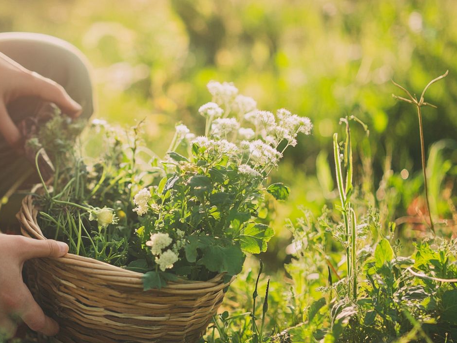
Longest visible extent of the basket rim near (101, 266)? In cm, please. around 24.6 centimeters
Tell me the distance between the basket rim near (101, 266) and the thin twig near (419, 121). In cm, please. around 44.7 centimeters
